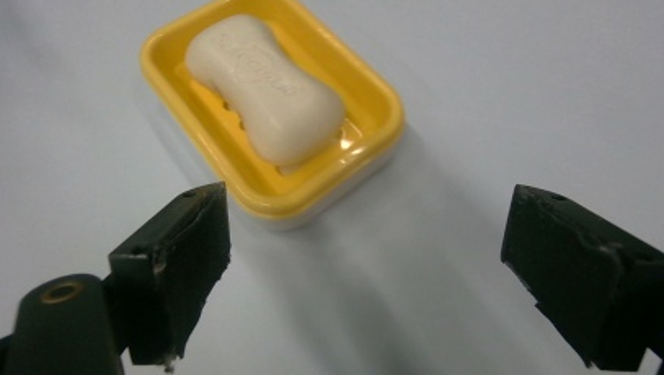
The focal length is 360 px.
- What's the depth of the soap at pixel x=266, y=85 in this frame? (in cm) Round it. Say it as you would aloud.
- seventeen centimetres
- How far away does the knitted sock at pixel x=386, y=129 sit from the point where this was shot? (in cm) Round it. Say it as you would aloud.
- not found
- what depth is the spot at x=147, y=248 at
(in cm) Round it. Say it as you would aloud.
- six centimetres
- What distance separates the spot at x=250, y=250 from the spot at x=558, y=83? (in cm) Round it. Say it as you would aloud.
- twenty-two centimetres
